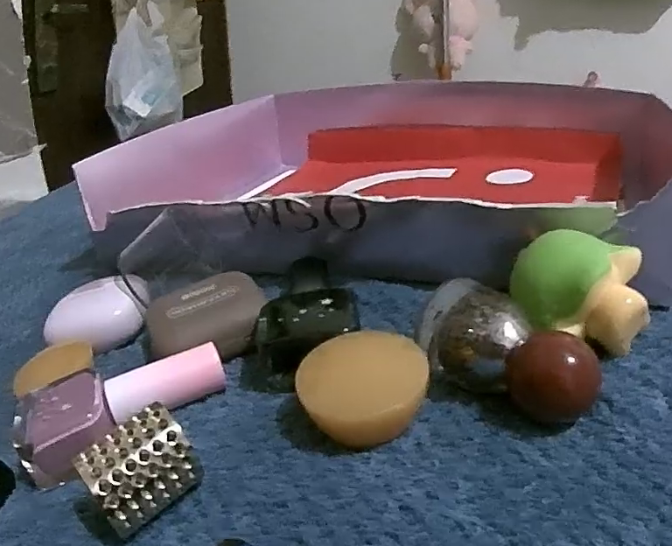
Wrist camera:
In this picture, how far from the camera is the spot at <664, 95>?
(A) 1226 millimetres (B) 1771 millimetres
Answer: A
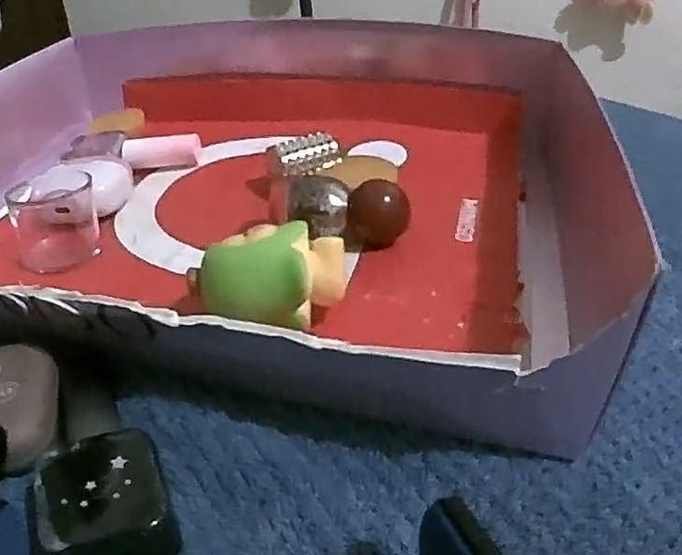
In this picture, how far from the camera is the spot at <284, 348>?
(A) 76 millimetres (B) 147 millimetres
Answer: B
